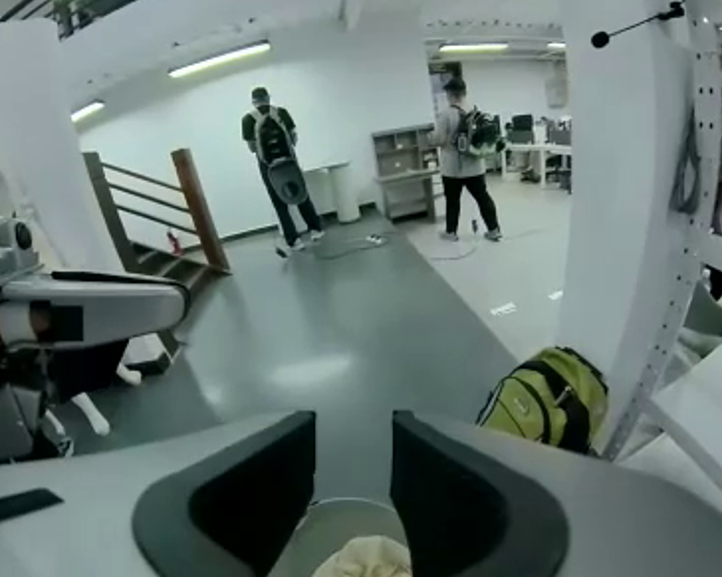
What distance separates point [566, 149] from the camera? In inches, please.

142.4 in.

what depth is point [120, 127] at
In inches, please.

114.0 in.

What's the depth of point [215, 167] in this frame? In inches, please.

133.2 in.

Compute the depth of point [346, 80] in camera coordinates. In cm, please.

323.0 cm.

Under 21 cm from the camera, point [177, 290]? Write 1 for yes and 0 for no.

1

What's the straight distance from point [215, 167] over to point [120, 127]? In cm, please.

143.4 cm.

